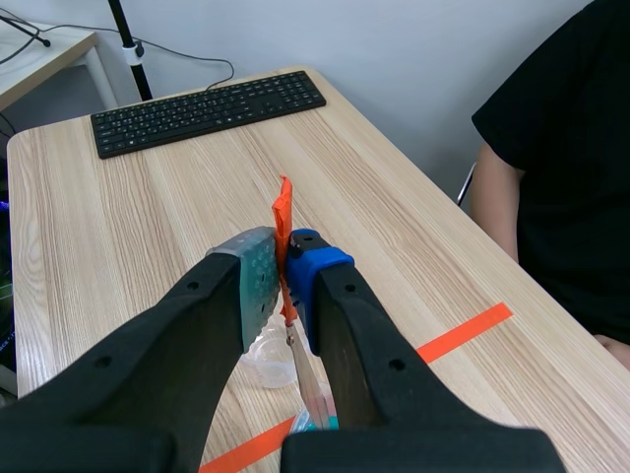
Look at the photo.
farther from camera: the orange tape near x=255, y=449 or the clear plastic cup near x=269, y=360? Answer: The clear plastic cup
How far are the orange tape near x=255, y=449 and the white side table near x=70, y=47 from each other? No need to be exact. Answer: 982 mm
